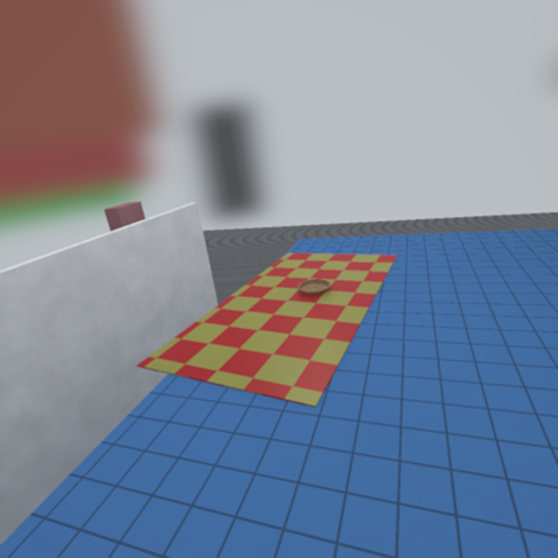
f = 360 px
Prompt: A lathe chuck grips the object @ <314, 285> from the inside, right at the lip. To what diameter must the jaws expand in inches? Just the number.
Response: 2.4

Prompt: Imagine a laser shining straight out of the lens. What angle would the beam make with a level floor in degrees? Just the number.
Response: 21

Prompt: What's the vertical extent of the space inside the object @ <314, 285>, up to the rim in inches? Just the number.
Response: 0.3

